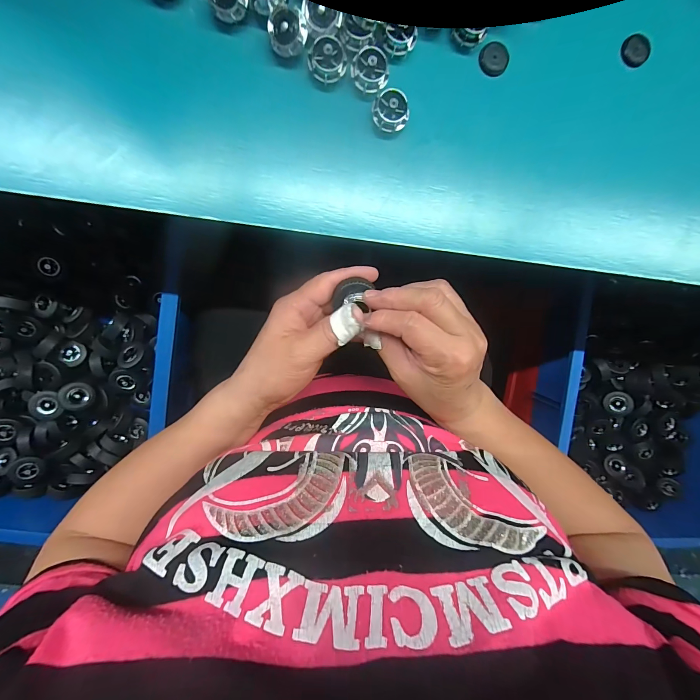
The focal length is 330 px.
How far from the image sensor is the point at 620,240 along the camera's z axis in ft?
0.869

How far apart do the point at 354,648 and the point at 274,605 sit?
0.131 feet

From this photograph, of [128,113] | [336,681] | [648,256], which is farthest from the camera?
[648,256]

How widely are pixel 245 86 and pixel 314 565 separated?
29.9 cm

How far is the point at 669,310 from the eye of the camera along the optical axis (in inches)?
19.96

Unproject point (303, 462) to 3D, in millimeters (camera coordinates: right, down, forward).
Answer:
(-31, 75, 220)

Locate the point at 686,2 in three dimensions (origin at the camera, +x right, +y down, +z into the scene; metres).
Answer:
(0.275, -0.283, 0.268)

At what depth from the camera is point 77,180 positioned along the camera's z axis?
21.3cm

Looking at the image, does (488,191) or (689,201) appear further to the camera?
(689,201)

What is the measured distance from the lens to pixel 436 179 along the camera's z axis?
239mm

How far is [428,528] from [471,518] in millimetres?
27

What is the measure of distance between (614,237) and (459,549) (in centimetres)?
26.5

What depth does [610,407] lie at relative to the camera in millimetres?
492

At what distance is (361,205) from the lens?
235mm

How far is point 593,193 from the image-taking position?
0.265 m

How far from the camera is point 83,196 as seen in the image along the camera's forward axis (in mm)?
215

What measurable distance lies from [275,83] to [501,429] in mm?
316

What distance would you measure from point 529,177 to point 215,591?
334mm

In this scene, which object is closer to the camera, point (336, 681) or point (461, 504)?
point (336, 681)

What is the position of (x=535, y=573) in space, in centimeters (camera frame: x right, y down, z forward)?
(9.4, 11.4, 16.7)

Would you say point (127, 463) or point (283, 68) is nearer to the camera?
point (283, 68)

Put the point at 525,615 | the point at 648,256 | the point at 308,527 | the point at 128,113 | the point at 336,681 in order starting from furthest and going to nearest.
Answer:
the point at 648,256
the point at 128,113
the point at 308,527
the point at 525,615
the point at 336,681

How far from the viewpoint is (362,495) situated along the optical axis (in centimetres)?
20.2
